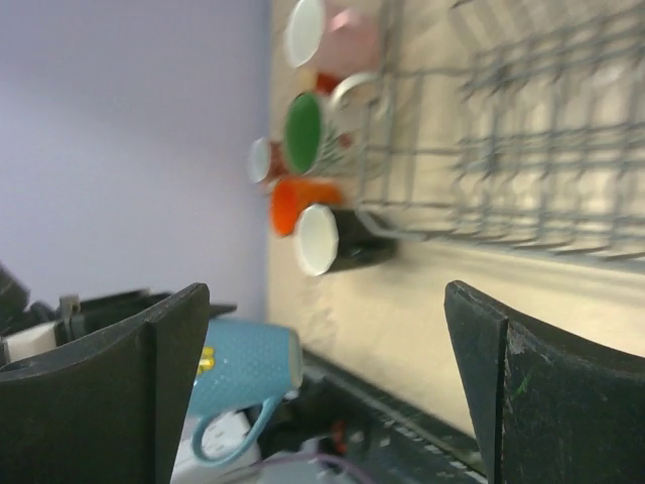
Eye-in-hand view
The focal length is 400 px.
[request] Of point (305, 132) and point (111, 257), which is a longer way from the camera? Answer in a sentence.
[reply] Seen from the camera, of point (305, 132) and point (111, 257) the further one is point (111, 257).
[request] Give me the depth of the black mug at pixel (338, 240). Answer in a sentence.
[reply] From the lens, the black mug at pixel (338, 240) is about 44.2 cm away.
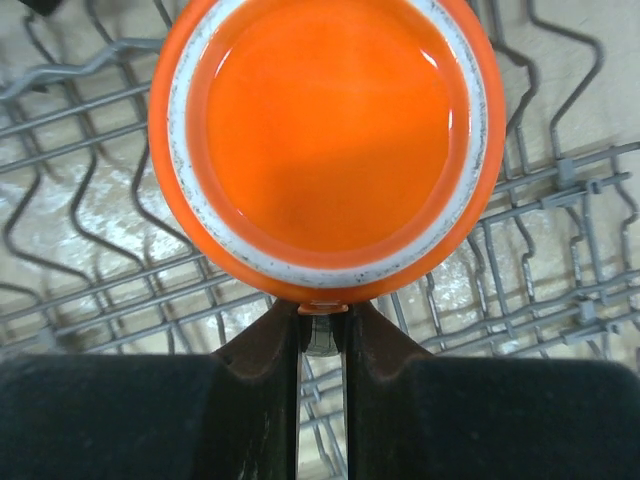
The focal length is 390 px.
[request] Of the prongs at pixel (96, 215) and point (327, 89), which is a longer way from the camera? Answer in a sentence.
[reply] Seen from the camera, of the prongs at pixel (96, 215) and point (327, 89) the further one is the prongs at pixel (96, 215).
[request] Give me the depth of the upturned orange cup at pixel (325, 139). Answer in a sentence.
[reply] From the lens, the upturned orange cup at pixel (325, 139) is about 11.1 cm away.
